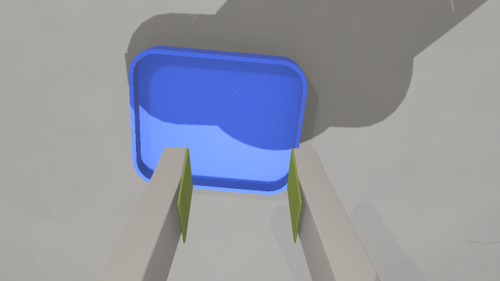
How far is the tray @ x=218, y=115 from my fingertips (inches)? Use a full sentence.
The straight-line distance between the gripper tips and the tray @ x=218, y=115 is 2.5 in.
